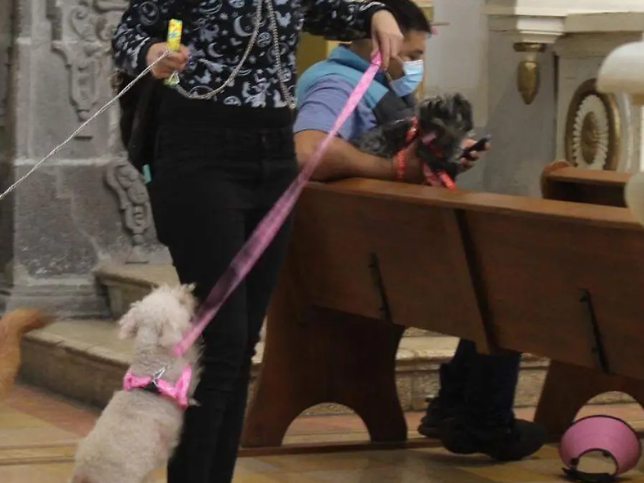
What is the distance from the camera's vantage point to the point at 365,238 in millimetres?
5662

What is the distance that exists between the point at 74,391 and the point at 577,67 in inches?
147

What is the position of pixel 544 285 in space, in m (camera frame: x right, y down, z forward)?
(0.60, 0.12, 5.02)

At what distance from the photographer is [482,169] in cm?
1013

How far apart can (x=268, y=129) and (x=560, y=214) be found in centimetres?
95

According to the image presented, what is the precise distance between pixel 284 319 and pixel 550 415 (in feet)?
3.48

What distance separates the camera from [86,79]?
7.80 meters

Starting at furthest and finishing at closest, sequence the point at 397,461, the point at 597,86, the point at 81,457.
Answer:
the point at 397,461
the point at 81,457
the point at 597,86

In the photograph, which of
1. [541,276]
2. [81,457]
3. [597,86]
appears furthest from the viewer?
[541,276]

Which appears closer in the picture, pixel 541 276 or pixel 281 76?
pixel 281 76

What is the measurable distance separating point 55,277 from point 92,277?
16cm

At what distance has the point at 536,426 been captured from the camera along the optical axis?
19.9 ft

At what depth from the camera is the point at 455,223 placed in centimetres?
522

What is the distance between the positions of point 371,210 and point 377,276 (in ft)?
0.68

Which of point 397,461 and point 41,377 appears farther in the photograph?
point 41,377

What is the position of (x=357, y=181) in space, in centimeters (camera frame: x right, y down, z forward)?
(11, -18, 558)

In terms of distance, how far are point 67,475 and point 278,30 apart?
1.95m

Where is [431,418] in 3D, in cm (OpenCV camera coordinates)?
(36, 58, 611)

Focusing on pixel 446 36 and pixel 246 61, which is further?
pixel 446 36

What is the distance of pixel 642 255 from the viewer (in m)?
4.61

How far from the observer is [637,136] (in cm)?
925

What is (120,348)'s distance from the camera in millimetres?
7013

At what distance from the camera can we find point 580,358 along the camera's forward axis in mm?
4923
